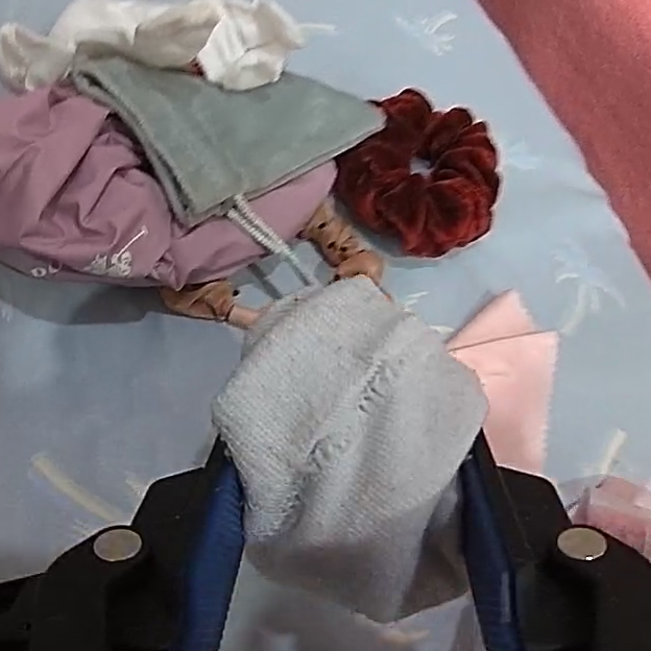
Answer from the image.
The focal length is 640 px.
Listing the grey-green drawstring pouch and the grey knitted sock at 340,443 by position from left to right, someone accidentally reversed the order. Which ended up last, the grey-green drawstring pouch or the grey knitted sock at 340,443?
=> the grey-green drawstring pouch
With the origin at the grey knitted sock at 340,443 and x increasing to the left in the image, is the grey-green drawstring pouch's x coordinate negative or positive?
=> positive
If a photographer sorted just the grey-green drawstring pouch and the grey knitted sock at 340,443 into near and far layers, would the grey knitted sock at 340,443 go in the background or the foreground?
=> the foreground
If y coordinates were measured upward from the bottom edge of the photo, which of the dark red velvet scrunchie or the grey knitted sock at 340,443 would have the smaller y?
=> the grey knitted sock
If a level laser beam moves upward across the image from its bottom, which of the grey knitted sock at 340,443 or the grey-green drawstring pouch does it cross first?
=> the grey knitted sock
